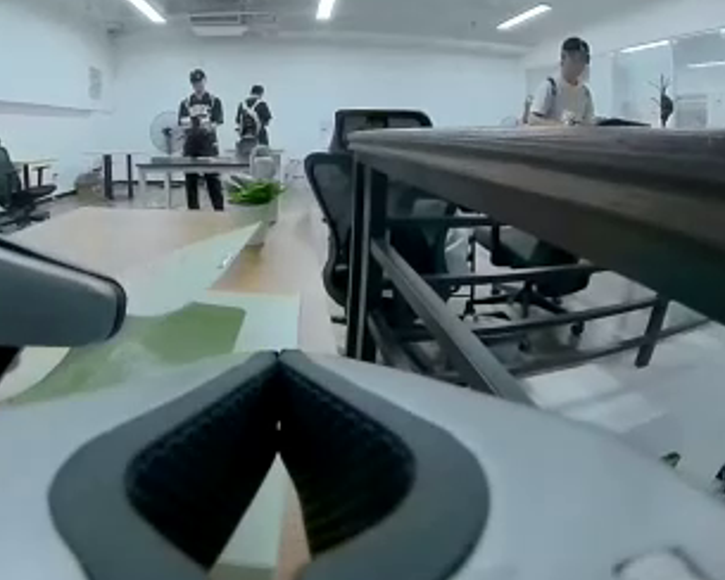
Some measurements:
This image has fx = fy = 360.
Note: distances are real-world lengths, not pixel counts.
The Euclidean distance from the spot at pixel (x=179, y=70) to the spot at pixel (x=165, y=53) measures 0.41 m.
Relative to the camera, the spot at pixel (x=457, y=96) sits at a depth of 5.57 m.
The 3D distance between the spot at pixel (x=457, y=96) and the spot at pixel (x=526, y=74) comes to 1.47 m.
